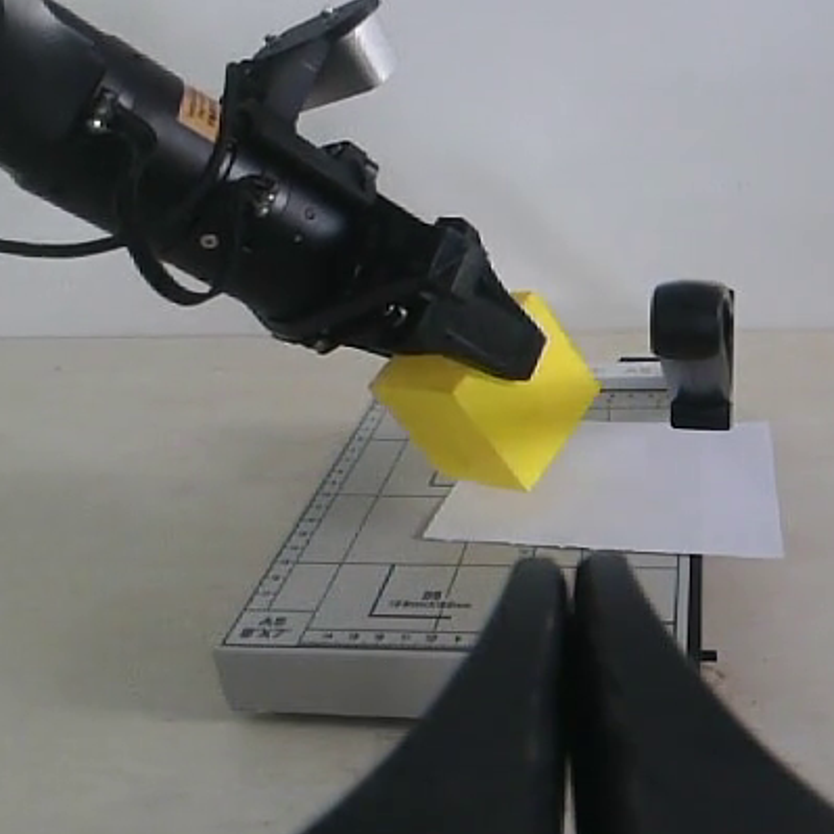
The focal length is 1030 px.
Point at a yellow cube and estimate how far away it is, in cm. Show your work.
Position in the image: (485, 429)
Opposite edges: (422, 450), (574, 346)
Size in pixels = √((574 − 422)² + (450 − 346)²) = 184 px
Physical size ≈ 8.0 cm
Depth = focal length × physical size / size in pixels = 1030 × 8.0 / 184 = 44.8 cm
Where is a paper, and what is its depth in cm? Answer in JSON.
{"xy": [630, 485], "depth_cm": 46.2}
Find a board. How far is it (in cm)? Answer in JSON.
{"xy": [364, 611], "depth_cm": 39.8}
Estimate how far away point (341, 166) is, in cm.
36.5
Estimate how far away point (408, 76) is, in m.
0.649
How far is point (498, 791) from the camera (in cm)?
7.1
